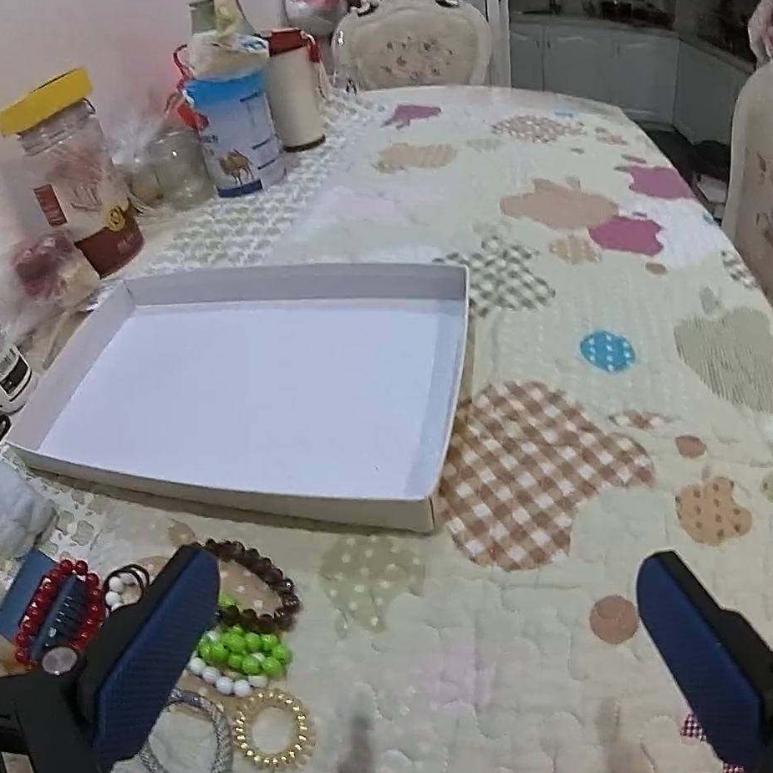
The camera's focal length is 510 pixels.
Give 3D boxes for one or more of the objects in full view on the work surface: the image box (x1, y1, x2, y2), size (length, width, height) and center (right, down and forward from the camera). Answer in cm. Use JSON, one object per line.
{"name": "white cardboard box lid", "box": [9, 263, 468, 532], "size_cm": [34.7, 22.3, 3.3], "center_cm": [-12.6, -1.4, 36.0]}

